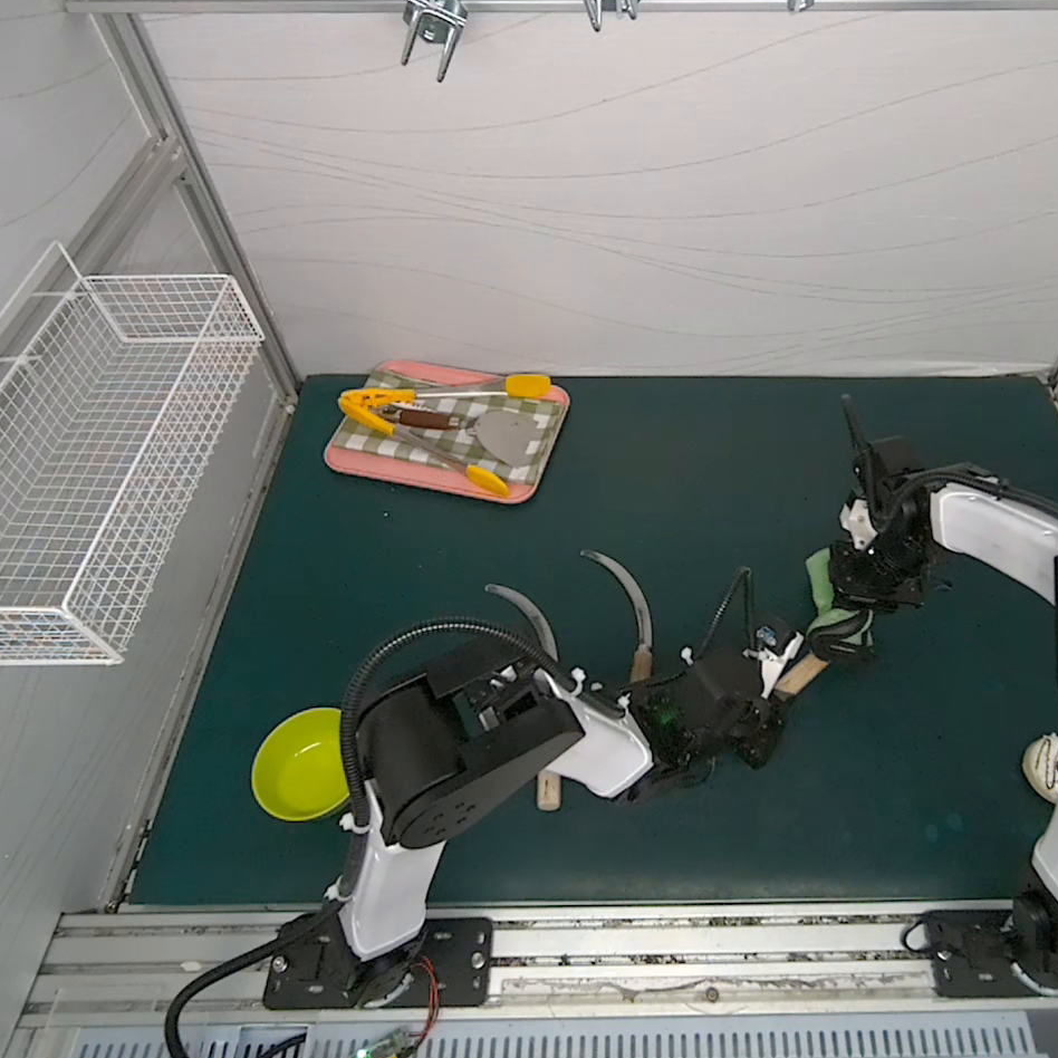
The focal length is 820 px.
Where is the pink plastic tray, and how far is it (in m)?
(486, 433), 1.145 m
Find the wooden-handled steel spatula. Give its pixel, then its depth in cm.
(510, 438), 115.2 cm
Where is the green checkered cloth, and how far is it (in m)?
(431, 417), 1.171 m
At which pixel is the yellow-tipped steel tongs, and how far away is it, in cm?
(532, 386), 121.1 cm
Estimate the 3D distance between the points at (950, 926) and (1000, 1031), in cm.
8.5
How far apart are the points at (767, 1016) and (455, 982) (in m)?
0.28
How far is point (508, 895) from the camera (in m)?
0.80
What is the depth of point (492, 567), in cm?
103.0
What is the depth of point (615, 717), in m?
0.65
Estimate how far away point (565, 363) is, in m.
1.25
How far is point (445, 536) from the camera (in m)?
1.09
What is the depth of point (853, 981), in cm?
74.3
